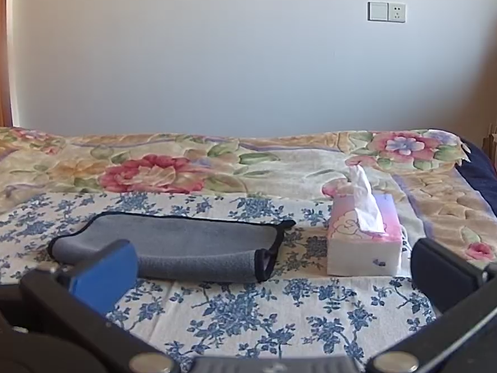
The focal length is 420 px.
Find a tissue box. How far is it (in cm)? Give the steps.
Position in the image: (355, 251)
Endpoints: (327, 235), (401, 235)
Size in pixels = 401 - 327 = 74 px
Physical size ≈ 8.8 cm
Depth = focal length * physical size / size in pixels = 420 * 8.8 / 74 = 49.9 cm
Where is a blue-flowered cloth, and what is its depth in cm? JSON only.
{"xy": [305, 312], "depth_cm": 41.2}
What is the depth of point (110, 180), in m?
0.874
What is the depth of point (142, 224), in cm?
59.5
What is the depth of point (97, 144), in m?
1.103
